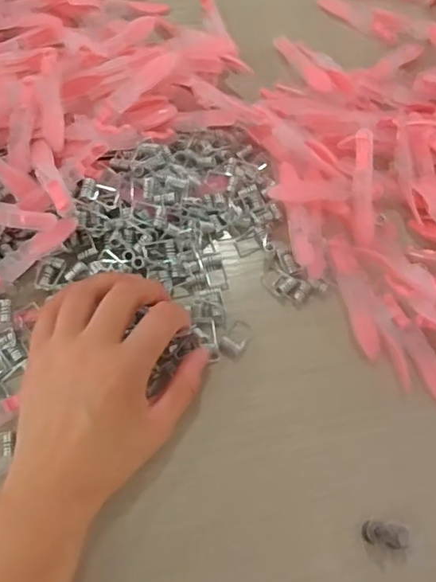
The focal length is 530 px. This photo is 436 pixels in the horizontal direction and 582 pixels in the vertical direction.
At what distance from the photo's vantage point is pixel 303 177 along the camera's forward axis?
35.7 cm

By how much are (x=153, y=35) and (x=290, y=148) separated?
167 mm

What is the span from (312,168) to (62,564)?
27.3cm

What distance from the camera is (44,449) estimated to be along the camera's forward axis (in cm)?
28.0

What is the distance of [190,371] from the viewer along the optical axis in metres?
0.312

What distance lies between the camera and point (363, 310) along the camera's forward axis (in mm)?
335

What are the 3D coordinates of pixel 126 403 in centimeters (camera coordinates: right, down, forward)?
(-4.7, 5.8, 28.0)

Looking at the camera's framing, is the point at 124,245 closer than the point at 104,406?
No

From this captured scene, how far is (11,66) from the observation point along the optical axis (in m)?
0.372

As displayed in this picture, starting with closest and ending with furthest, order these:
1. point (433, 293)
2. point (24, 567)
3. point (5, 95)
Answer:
point (24, 567), point (433, 293), point (5, 95)

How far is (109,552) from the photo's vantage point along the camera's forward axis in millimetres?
298

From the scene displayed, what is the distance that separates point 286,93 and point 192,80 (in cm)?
7.2

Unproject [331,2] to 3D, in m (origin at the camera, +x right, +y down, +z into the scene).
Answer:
(0.095, -0.242, 0.434)

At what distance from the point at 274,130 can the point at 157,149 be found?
0.265 feet

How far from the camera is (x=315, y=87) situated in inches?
15.42

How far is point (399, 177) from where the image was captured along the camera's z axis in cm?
36.1

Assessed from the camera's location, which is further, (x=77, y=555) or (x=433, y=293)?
(x=433, y=293)

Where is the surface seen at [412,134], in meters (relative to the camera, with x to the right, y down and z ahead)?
(0.135, -0.109, 0.361)

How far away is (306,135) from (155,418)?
0.210 metres

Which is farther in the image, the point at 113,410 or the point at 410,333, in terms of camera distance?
the point at 410,333

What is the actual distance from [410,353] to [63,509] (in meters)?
0.215

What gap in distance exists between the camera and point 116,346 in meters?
0.278

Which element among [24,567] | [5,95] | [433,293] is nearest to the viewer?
[24,567]
